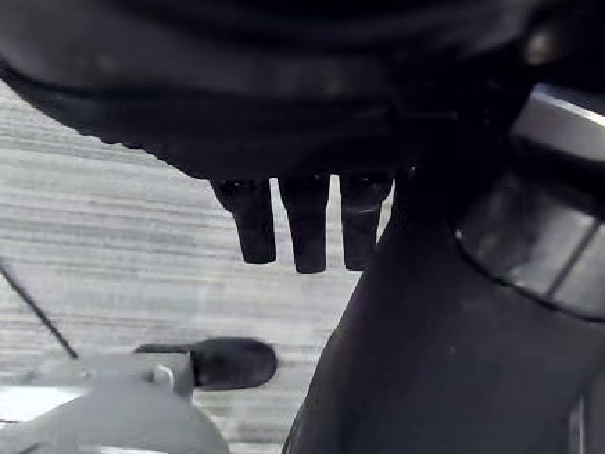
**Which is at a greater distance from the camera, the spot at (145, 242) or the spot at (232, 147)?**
spot at (145, 242)

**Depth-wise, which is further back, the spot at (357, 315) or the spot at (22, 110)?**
spot at (22, 110)

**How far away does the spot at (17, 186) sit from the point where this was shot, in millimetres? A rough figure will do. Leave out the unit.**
583

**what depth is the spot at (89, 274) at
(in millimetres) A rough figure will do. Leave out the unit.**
571

